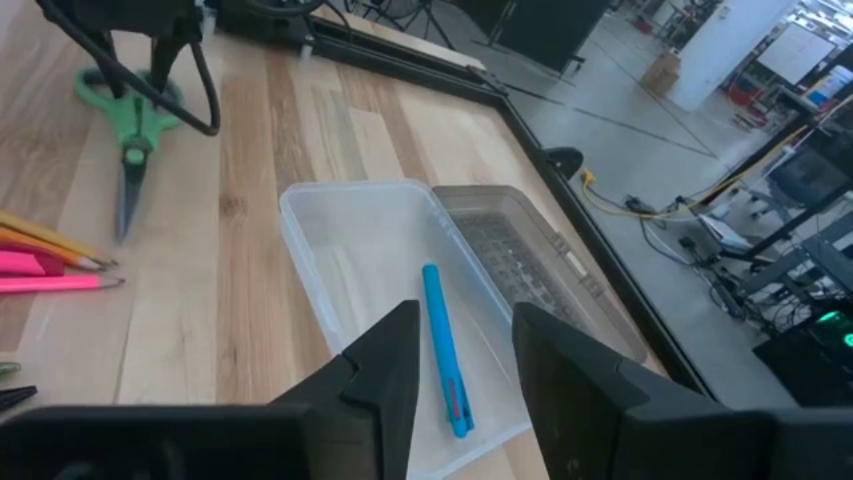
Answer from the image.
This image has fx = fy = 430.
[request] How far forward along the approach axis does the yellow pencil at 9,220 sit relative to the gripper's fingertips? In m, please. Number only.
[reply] 0.122
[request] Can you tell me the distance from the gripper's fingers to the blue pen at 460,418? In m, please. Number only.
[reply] 0.182
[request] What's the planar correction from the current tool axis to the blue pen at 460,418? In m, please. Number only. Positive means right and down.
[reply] (0.009, 0.139)
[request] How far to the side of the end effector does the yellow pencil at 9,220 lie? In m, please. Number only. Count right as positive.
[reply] -0.234
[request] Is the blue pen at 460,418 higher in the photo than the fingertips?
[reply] no
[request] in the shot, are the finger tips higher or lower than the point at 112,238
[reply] lower
